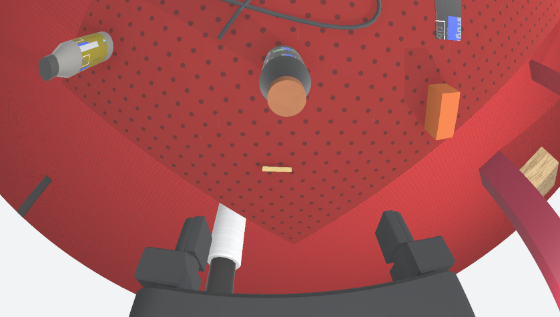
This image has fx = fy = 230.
### Not the pixel distance, the real one: how far is the block at (441,111) from the card at (448,19)? In cm, please. Format: JSON
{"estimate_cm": 14.5}

### Depth reading at the block at (441,111)? In cm, please. Format: JSON
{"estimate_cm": 28.1}

### What's the distance to the bottle at (286,87) from the camera position? In cm, please. Format: JSON
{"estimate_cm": 16.6}

### Tell me if the card at (448,19) is farther away than the spot at (309,261). Format: JSON
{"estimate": false}

